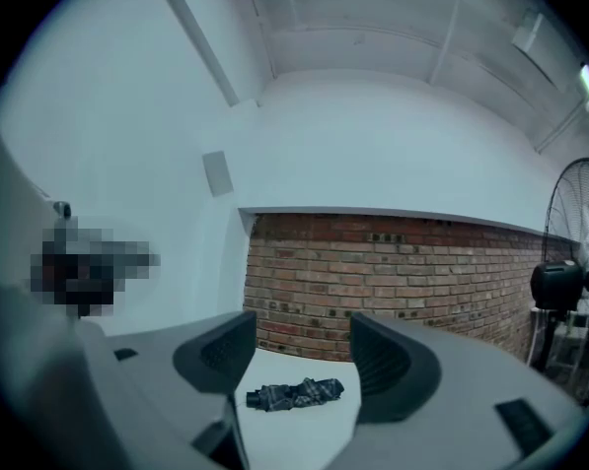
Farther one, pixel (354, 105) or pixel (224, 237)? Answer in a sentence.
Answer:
Pixel (354, 105) is farther.
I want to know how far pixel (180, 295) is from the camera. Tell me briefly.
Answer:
Depth: 571 mm.
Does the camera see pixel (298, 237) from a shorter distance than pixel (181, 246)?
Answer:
No
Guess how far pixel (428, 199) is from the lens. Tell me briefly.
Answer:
Somewhere near 590 mm.
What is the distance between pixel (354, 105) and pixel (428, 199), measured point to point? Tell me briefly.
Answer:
864 mm or so.
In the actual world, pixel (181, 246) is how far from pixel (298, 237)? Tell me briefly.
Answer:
approx 599 mm
